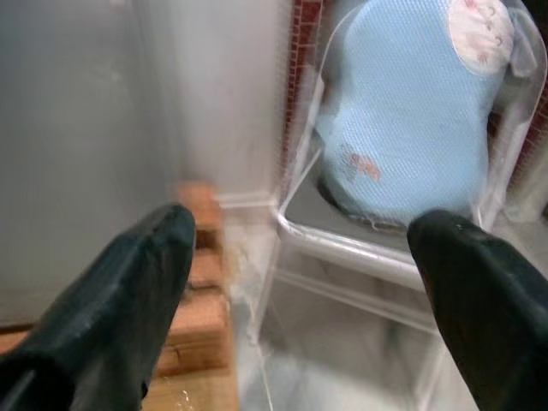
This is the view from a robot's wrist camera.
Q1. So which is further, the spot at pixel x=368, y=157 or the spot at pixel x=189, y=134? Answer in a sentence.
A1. Ranking the spot at pixel x=368, y=157 and the spot at pixel x=189, y=134 by depth, the farther comes out as the spot at pixel x=189, y=134.

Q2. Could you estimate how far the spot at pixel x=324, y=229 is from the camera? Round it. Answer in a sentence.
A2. From the lens, the spot at pixel x=324, y=229 is about 65 centimetres away.

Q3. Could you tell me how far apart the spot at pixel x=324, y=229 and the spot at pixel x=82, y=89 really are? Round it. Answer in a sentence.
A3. The Euclidean distance from the spot at pixel x=324, y=229 to the spot at pixel x=82, y=89 measures 44 centimetres.

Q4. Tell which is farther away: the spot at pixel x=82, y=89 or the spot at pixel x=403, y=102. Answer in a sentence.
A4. Looking at the spot at pixel x=82, y=89 and the spot at pixel x=403, y=102, the one further back is the spot at pixel x=403, y=102.

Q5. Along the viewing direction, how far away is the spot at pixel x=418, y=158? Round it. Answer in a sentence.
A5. In camera coordinates, the spot at pixel x=418, y=158 has a depth of 62 centimetres.

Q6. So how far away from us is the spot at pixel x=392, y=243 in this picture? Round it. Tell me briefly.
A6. The depth of the spot at pixel x=392, y=243 is 62 centimetres.

